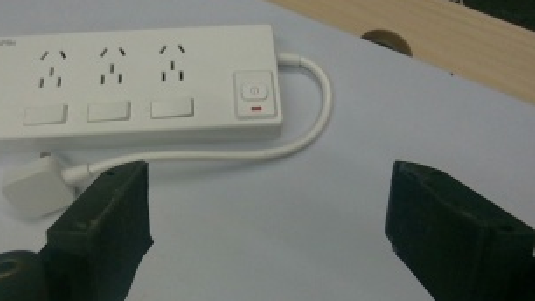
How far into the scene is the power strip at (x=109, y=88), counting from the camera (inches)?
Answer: 10.6 inches
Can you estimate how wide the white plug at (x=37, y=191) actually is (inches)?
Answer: 1.4 inches
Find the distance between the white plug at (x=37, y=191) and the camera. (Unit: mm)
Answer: 243 millimeters
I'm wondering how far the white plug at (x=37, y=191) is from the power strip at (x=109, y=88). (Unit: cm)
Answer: 8.5 centimeters
